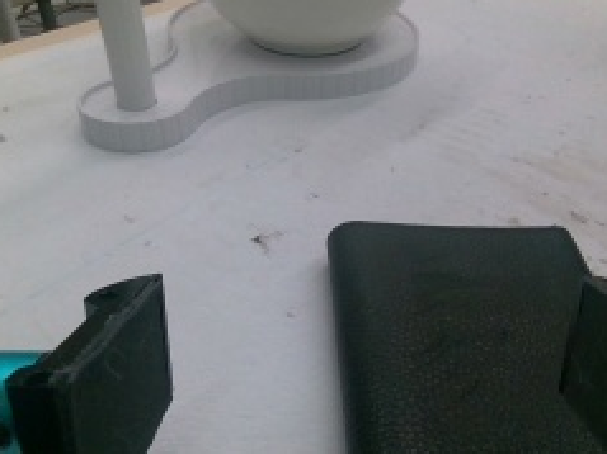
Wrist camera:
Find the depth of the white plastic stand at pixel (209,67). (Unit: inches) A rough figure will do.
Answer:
12
